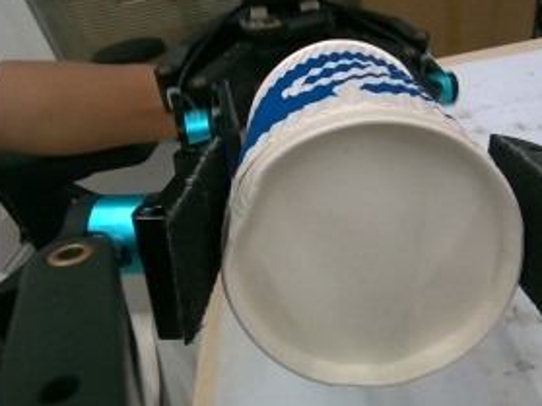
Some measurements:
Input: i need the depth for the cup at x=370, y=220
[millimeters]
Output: 78 millimetres
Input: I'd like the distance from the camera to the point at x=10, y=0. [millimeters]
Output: 2029 millimetres
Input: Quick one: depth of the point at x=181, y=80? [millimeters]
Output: 183 millimetres
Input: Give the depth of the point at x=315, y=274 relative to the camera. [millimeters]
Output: 83 millimetres
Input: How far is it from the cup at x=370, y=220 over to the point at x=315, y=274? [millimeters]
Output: 15 millimetres
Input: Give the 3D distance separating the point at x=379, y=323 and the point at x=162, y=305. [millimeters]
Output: 43 millimetres
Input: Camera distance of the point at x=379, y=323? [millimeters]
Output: 86 millimetres
